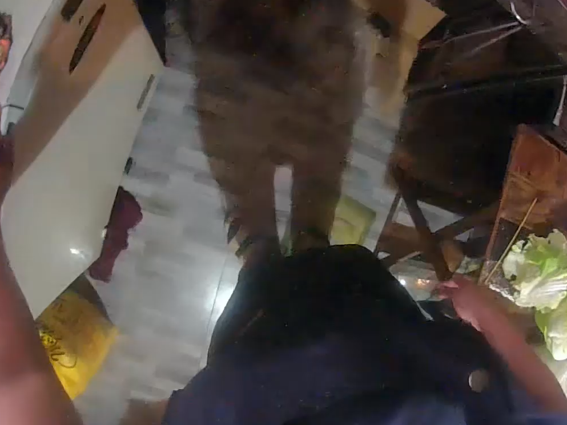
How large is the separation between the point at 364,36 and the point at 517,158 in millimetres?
843

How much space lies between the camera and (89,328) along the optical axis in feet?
3.176

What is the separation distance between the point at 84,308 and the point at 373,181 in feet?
3.627

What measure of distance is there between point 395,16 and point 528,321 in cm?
122.1

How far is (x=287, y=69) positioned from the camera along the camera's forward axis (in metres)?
1.205

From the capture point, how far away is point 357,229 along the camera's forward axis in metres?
1.290

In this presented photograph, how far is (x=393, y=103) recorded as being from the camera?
126.2 centimetres

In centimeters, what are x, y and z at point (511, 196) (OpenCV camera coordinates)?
(49.0, -4.2, 64.5)

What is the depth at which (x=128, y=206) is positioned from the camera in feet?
3.731

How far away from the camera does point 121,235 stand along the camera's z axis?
113.4 centimetres

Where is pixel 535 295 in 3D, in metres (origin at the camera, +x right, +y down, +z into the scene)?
(0.548, 0.181, 0.609)

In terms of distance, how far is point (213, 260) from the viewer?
1.231 meters

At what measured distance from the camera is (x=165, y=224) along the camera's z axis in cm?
118.3

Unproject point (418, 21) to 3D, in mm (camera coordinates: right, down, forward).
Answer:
(516, -803, 1215)

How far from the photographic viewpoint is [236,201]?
1.240m
